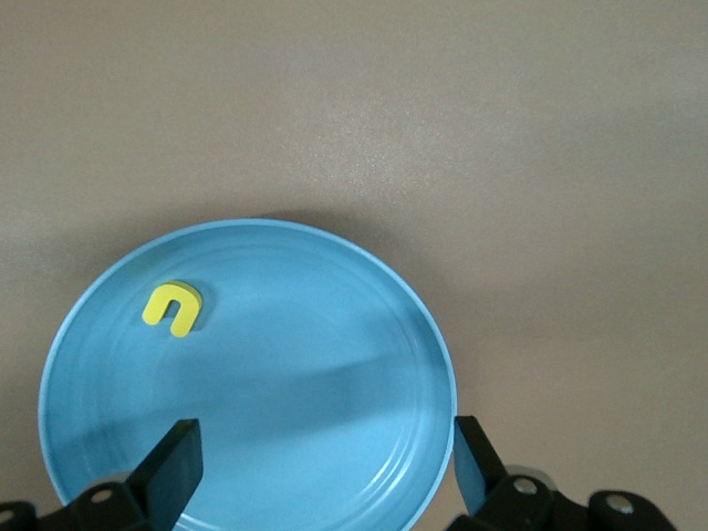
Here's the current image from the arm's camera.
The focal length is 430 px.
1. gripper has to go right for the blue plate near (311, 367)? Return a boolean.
False
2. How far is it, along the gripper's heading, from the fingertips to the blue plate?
Moving straight along its axis, the tool tip reaches the level of the blue plate after 63 mm.
